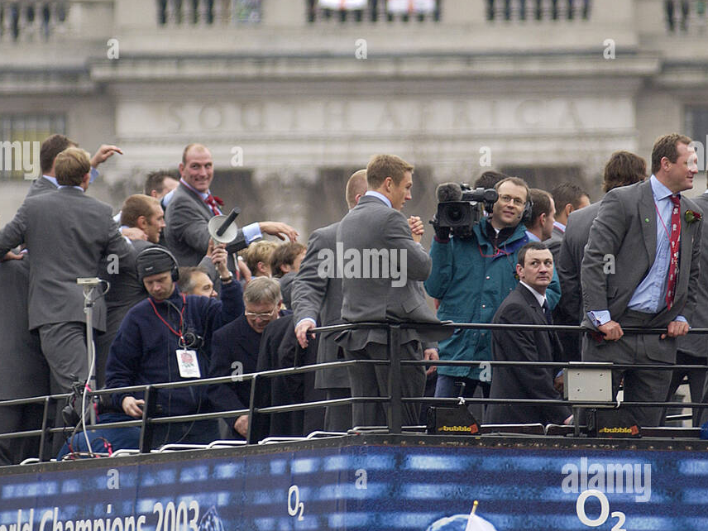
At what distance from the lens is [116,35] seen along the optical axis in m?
46.2

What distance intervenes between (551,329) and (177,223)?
426 cm

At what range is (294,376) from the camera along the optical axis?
1303 cm

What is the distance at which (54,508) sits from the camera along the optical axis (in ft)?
41.9

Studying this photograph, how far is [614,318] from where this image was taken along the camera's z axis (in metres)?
12.0

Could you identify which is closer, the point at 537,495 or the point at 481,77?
the point at 537,495

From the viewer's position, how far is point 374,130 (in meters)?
45.5

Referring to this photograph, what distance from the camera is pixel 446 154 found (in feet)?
146

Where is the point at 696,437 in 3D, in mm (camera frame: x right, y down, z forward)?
(1854, 928, 11948)

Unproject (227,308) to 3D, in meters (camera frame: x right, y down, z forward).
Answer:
(-0.81, 0.28, 14.10)

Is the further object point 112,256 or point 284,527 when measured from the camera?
point 112,256

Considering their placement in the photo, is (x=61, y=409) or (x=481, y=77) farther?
(x=481, y=77)

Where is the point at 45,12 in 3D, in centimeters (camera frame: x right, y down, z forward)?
(-659, -539, 4731)

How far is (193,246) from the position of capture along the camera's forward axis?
14923 millimetres

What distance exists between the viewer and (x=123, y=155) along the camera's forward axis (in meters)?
44.4

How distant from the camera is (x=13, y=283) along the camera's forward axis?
554 inches

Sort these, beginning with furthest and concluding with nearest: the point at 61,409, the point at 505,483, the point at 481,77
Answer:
the point at 481,77, the point at 61,409, the point at 505,483

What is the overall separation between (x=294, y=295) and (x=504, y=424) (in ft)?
6.68

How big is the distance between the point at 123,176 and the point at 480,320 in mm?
32214

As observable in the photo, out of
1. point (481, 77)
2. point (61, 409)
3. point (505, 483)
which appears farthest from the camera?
point (481, 77)

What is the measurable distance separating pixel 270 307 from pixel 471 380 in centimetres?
137

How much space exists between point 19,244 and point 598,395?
425 cm

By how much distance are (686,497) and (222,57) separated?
114ft
